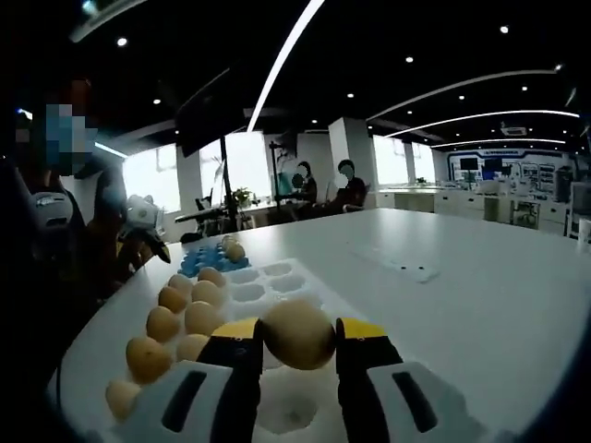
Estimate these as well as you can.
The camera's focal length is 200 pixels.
What's the range from the camera to the spot at (x=254, y=169)? I'd say 4.72 m.
The spot at (x=348, y=210) and the spot at (x=162, y=354): which is further from the camera? The spot at (x=348, y=210), I'd say.
Out of the spot at (x=283, y=384) and the spot at (x=307, y=141), which one is the farther away? That would be the spot at (x=307, y=141).
Along the viewing direction, how far away is the spot at (x=250, y=153)? 4.65 m from the camera.
What depth does the camera see the spot at (x=304, y=207) at? 2.49 m, roughly.
If I drew a straight line from the spot at (x=283, y=384) to the spot at (x=307, y=141), how long would it be? I'd say 5.57 m.
Say how far the spot at (x=254, y=169) is from the spot at (x=304, y=207). approx 2.82 m
